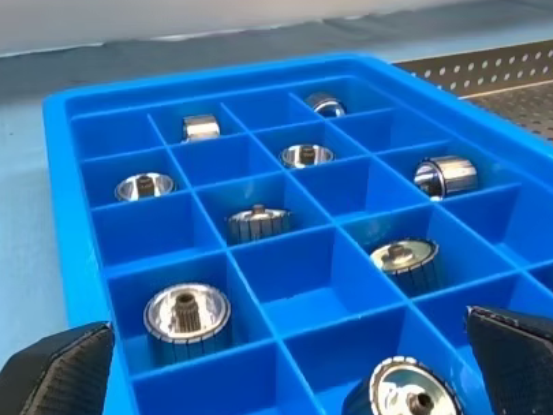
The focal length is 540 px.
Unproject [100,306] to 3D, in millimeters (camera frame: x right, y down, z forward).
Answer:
(-55, 31, 164)

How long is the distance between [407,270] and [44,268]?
178 millimetres

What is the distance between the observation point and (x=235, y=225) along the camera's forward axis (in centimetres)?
26.0

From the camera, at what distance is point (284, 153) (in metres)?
0.32

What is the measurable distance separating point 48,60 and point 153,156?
1.185 ft

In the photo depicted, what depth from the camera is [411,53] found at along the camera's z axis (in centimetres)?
61.1

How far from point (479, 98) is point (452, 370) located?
36.8 cm

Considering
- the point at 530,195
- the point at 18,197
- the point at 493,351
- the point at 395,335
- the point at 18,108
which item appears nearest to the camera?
the point at 493,351

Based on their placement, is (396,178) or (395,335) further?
(396,178)

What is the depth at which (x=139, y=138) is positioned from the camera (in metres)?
0.35

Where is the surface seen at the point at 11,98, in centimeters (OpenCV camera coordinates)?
(-24.4, -10.0, 49.0)

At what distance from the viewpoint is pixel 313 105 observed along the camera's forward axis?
368 millimetres

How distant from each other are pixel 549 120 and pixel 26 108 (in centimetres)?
43.4

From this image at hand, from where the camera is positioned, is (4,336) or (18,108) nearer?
(4,336)

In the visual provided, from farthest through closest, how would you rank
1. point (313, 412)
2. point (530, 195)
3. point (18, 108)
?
1. point (18, 108)
2. point (530, 195)
3. point (313, 412)

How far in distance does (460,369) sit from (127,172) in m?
0.20

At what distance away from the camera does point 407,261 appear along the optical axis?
0.23 metres

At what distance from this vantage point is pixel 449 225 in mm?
244

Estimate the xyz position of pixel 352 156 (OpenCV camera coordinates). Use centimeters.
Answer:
(4.2, -2.8, 31.0)

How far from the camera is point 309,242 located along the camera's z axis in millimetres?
235

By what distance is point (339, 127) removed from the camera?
0.34 meters

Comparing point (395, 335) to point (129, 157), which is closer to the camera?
point (395, 335)

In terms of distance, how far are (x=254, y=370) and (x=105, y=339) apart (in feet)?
0.30
